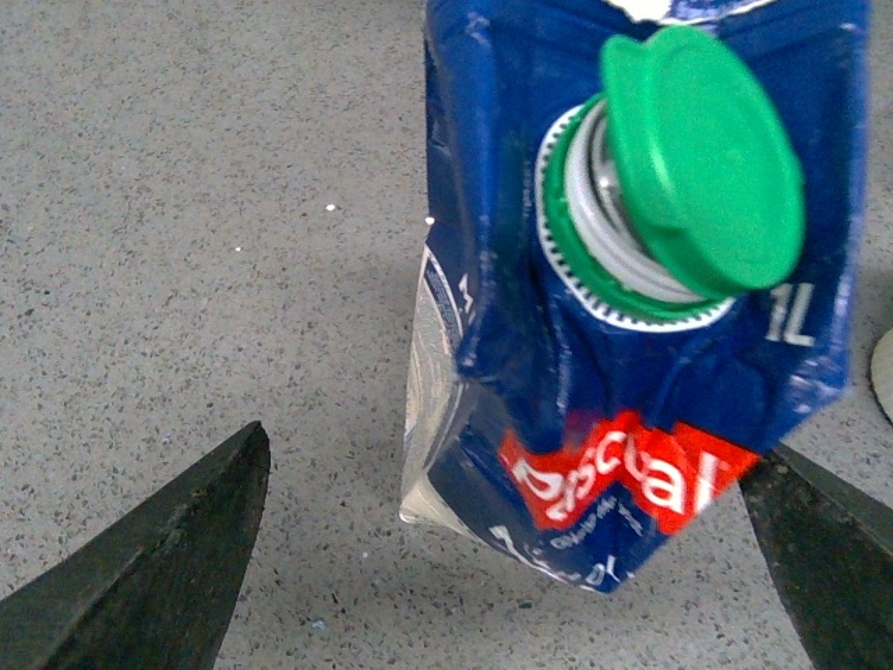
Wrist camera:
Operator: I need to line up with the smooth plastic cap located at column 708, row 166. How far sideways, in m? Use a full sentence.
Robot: The side-to-side move that centers the gripper on the smooth plastic cap located at column 708, row 166 is 0.017 m right.
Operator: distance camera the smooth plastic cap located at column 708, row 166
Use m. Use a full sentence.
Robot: The smooth plastic cap located at column 708, row 166 has a depth from the camera of 0.058 m.
